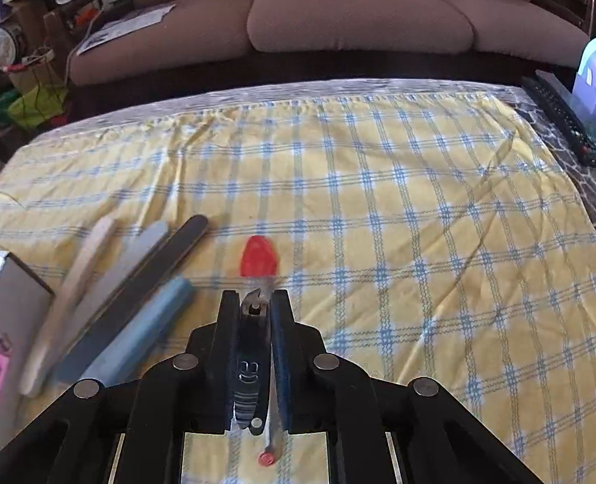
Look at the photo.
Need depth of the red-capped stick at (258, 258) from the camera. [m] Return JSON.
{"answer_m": 0.233}
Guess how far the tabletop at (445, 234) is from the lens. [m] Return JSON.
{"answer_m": 0.230}
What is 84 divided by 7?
84 divided by 7 is 12.
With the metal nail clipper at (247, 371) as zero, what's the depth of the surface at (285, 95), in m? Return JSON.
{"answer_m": 0.265}
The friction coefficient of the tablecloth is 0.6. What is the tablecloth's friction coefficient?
0.6
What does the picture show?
A black gripper holds a small metal tool over a yellow and blue checked tablecloth with several sticks on it, with a brown sofa behind.
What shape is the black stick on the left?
Long, flat with rounded ends
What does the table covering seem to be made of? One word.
Fabric
